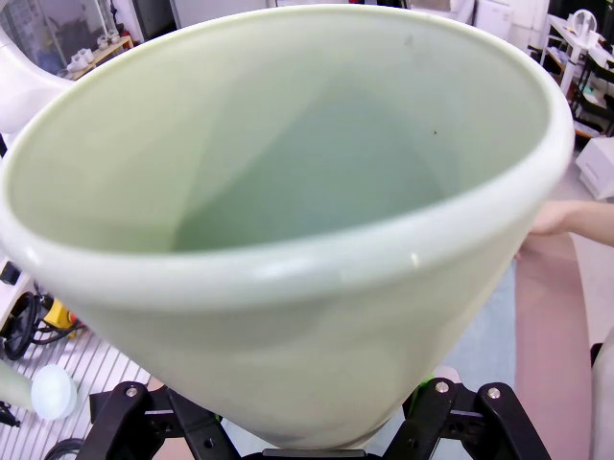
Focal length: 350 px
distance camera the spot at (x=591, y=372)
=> The camera is 34.2 cm from the spot at (x=591, y=372).
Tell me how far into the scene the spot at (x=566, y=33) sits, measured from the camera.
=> That's 165.7 cm.
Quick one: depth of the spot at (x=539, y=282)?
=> It's about 43.7 cm away.
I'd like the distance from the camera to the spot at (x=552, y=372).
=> 35.3 cm from the camera.
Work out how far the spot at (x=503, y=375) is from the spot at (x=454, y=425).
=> My estimate is 35.1 cm.
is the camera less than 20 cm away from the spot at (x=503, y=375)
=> No
